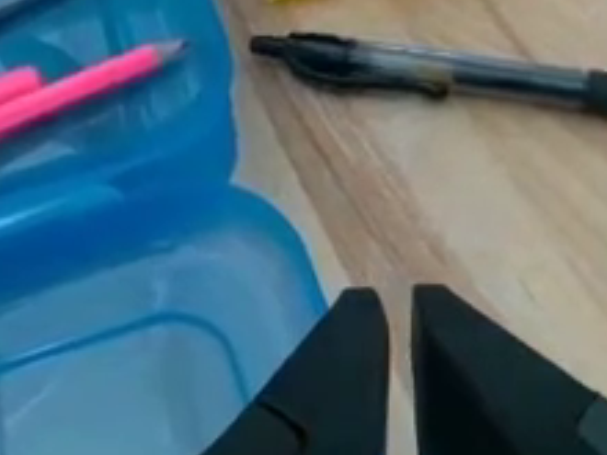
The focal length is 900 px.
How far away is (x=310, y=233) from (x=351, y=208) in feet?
0.040

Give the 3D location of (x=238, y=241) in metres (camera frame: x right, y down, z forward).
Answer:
(-0.015, 0.003, 0.208)

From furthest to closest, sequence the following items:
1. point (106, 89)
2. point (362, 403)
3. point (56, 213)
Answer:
point (106, 89) → point (56, 213) → point (362, 403)

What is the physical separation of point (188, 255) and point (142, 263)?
11 millimetres

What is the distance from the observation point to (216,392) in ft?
0.625

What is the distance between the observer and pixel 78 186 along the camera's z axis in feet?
0.612

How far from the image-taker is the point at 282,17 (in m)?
0.256

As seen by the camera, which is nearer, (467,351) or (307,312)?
(467,351)

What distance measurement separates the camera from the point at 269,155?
8.99 inches

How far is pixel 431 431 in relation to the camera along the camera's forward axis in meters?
0.094

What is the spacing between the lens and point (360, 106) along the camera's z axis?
23.5cm

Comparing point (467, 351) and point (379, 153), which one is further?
point (379, 153)

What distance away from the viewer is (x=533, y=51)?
0.787ft

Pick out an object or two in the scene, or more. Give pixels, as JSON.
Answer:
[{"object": "clear-barrel black pen", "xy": [531, 86]}]

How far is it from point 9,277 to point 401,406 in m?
0.088

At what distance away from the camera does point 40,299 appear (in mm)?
202

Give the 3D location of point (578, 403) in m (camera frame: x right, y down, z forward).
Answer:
(0.023, 0.015, 0.075)
